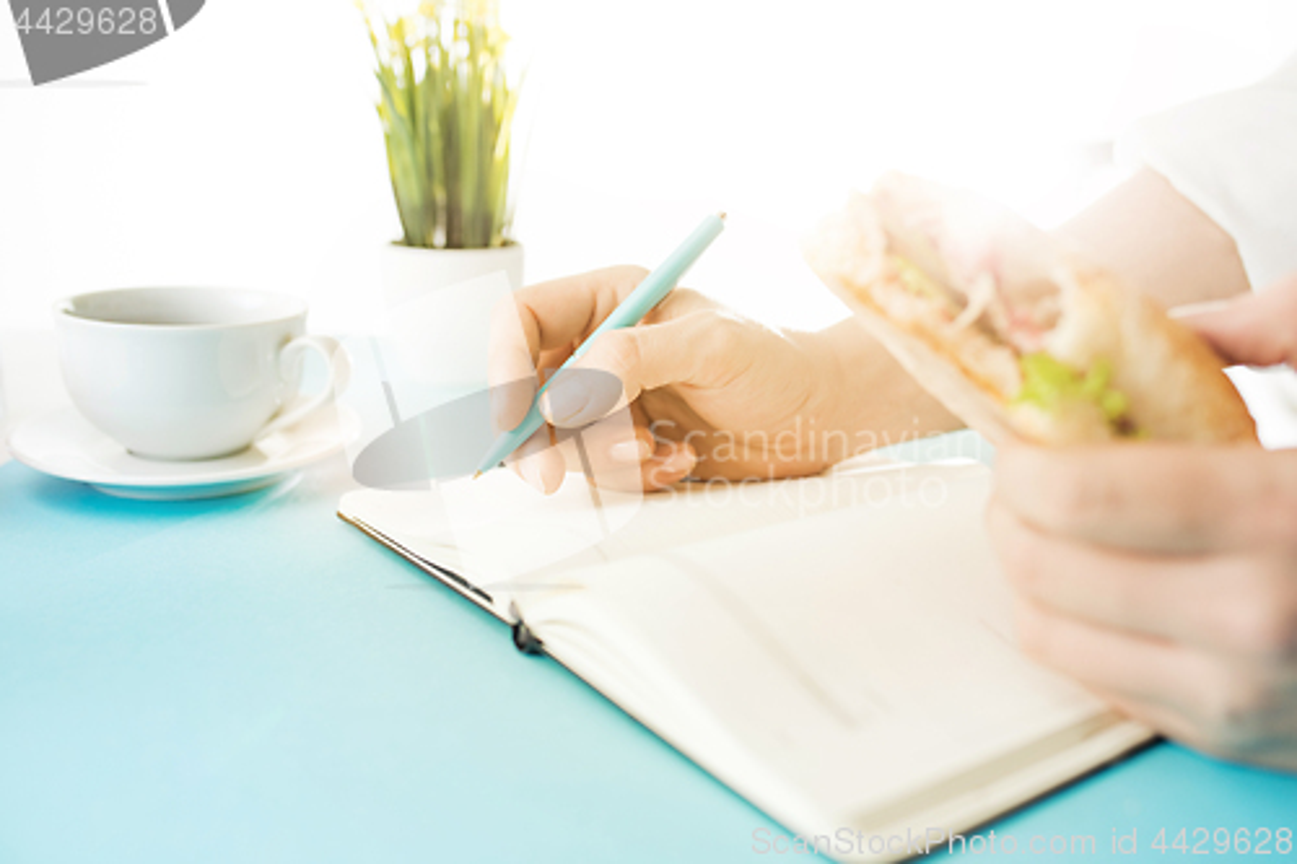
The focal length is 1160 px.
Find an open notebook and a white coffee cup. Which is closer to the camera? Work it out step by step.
Open notebook: at (784, 639), depth ≈ 30.8 cm
White coffee cup: at (190, 367), depth ≈ 43.5 cm
Comparison: 30.8 < 43.5
Closer to the camera: open notebook
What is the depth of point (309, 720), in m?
0.31
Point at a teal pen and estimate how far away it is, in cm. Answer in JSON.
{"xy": [616, 323], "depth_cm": 45.5}
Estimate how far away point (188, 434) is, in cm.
44.8
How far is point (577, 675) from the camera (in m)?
0.33
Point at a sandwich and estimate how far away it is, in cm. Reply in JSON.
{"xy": [1020, 325], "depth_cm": 30.3}
